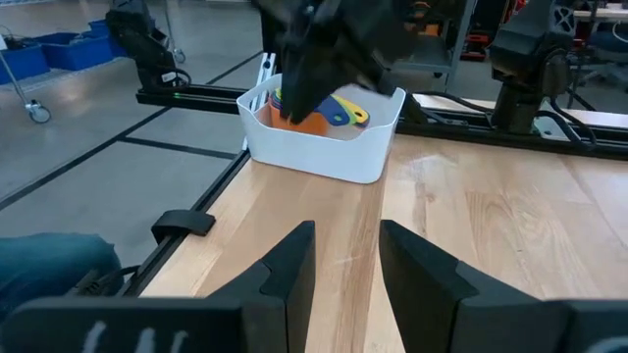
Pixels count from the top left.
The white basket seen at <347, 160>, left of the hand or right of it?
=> Right, that's it.
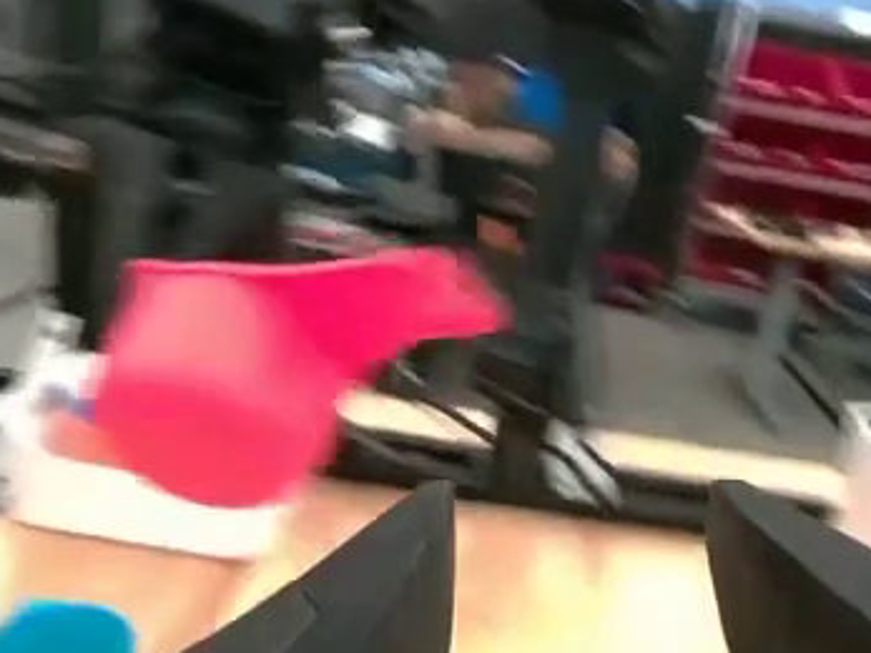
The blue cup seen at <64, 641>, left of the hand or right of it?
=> Left, that's it.
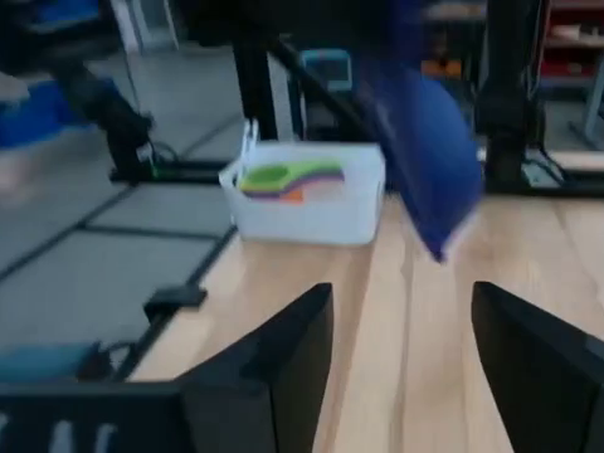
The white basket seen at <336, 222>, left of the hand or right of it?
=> Left, that's it.
